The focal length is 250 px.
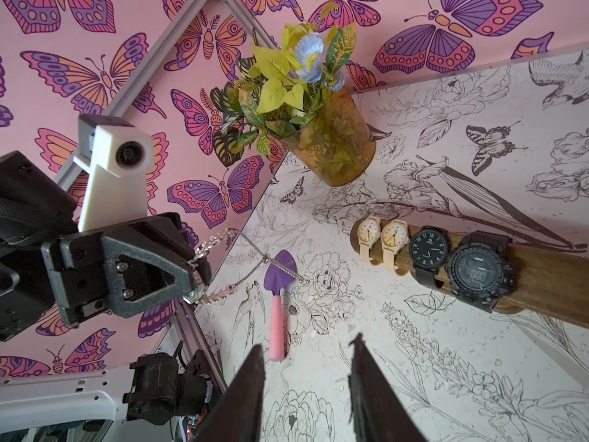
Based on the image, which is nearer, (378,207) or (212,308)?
(378,207)

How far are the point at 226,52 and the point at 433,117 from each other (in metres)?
0.571

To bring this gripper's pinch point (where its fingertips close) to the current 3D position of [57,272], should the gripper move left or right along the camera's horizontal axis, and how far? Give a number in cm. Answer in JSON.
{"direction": "left", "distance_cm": 17.1}

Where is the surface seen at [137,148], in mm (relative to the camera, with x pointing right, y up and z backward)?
(-122, 53, -200)

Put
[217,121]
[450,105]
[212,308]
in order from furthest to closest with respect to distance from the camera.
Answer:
[217,121] > [212,308] > [450,105]

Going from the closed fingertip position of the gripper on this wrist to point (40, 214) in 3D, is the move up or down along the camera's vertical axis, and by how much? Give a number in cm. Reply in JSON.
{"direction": "up", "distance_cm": 5.4}

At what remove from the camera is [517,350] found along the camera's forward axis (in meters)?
0.246

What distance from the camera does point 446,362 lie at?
28.1cm

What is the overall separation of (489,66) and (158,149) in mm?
741

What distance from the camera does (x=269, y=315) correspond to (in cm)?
50.6

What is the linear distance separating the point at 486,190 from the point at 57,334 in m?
0.934

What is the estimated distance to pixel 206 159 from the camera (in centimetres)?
72.7

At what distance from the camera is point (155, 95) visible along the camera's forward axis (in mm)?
628

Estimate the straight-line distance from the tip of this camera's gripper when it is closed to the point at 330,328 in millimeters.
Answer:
331

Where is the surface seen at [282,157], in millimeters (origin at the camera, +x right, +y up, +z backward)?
(-40, 204, -855)

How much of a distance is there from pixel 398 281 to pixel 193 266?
292mm

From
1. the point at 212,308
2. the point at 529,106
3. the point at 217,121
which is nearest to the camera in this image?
the point at 529,106

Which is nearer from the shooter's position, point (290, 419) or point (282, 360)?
point (290, 419)

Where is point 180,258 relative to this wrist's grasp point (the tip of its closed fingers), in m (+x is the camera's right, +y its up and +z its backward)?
(-0.089, 0.023, -0.094)

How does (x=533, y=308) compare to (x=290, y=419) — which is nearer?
(x=533, y=308)

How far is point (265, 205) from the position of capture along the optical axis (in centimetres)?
71.3

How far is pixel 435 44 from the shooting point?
0.471 m

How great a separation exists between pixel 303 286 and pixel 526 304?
336 mm

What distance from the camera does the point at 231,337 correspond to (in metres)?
0.556

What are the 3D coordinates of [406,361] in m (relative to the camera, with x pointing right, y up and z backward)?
(0.142, -0.165, -0.308)

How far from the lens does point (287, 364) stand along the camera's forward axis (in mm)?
428

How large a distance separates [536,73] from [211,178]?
733 millimetres
